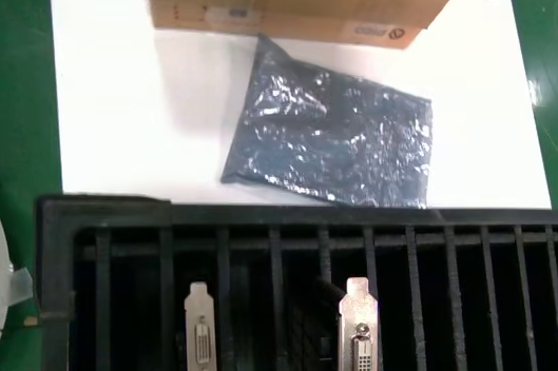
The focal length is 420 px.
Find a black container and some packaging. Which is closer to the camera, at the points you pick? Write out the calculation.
Black container: pixel (524, 318), depth ≈ 38.2 cm
Packaging: pixel (369, 16), depth ≈ 45.1 cm
Compare the depths: 38.2 < 45.1
Answer: black container
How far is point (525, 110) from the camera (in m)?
0.587
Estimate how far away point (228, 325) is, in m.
0.287
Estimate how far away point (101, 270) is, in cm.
27.1
